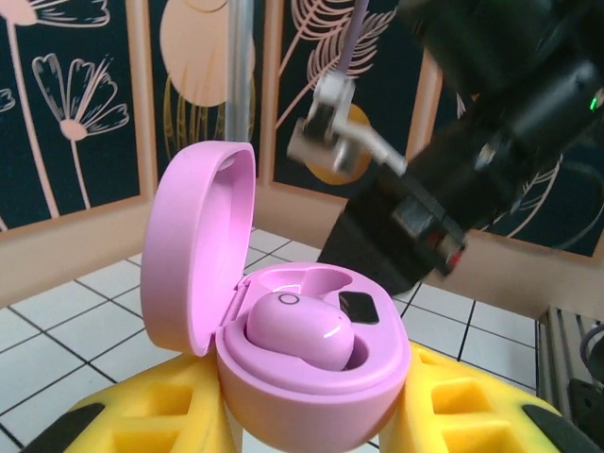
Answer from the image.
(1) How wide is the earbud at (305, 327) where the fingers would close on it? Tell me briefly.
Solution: Just about 12 millimeters.
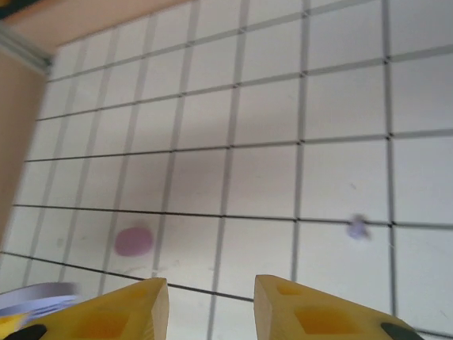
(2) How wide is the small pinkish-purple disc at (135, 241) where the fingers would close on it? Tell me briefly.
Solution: Just about 41 millimeters.
